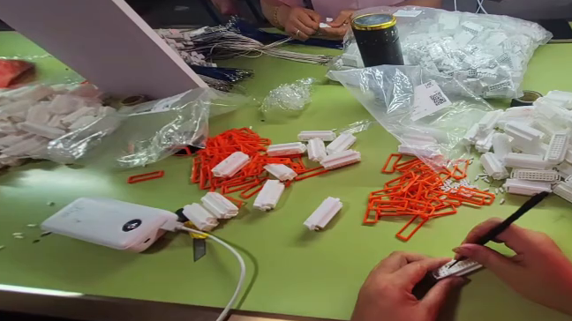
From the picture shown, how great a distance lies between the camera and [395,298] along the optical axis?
209 millimetres

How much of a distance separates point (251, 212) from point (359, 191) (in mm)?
144

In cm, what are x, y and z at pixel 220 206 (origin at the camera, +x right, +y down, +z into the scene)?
(-7.6, 7.9, 44.4)

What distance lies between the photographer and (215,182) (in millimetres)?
514

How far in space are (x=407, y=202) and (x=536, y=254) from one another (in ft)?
0.590

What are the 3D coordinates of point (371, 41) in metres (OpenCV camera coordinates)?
(0.116, -0.229, 0.438)

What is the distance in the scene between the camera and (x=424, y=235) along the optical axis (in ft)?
0.979

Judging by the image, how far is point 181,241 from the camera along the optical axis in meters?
0.451

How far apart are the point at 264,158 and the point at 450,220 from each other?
12.46 inches

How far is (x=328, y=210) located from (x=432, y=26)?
523 mm

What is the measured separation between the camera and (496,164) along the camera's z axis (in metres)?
0.305

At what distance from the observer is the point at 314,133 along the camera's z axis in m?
0.505

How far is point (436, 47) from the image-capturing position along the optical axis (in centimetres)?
46.9

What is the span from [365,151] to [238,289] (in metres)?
0.278

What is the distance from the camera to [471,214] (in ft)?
0.948

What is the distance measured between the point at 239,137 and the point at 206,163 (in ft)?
0.249

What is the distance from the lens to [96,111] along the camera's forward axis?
78.4 cm

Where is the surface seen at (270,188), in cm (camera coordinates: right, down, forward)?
(-1.9, 4.9, 43.9)
